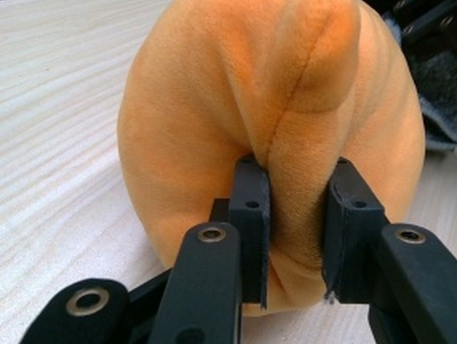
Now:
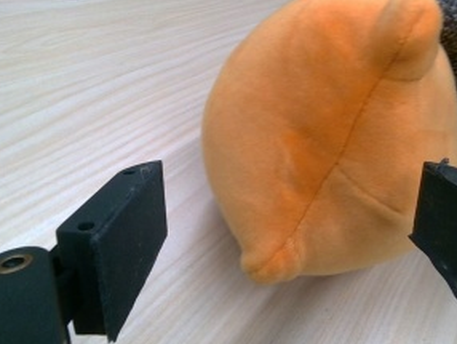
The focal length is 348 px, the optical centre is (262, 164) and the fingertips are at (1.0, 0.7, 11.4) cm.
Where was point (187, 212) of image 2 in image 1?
[113, 237]
